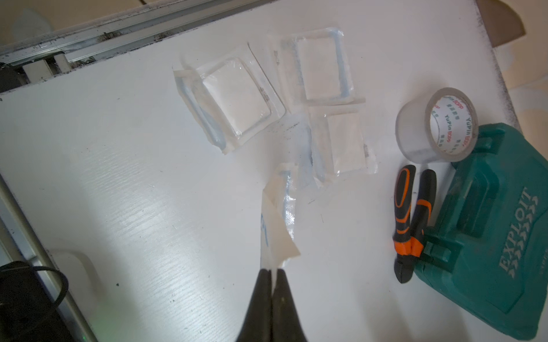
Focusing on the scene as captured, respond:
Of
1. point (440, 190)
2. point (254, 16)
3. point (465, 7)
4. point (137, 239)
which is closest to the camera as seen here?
point (137, 239)

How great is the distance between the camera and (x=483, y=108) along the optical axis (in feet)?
1.100

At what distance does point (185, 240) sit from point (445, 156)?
1.133 feet

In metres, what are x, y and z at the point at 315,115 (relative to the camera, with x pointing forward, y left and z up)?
(0.260, -0.056, 0.070)

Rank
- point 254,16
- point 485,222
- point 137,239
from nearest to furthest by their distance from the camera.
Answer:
point 137,239
point 254,16
point 485,222

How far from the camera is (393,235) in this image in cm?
28.9

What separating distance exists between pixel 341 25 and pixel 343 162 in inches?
7.30

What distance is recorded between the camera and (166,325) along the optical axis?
21.4 cm

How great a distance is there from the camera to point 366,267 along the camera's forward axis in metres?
0.277

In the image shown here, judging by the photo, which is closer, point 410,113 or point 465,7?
point 410,113

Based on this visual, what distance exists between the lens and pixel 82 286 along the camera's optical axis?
19.6cm

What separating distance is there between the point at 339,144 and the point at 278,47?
14.5cm

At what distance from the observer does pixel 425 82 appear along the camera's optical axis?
1.019ft

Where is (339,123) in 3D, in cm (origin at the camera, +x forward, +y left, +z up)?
(26.9, -9.0, 6.2)

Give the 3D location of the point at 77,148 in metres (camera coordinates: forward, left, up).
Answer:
(0.198, 0.203, 0.022)

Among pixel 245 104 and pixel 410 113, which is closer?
pixel 245 104

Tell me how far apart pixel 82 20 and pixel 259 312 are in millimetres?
356

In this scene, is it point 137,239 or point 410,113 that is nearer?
point 137,239

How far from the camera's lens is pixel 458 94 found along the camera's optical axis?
0.866 feet

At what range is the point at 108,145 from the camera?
20.5 centimetres

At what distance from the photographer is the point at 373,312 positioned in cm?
27.8

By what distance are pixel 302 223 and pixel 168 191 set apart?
0.548ft

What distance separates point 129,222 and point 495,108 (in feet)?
1.913
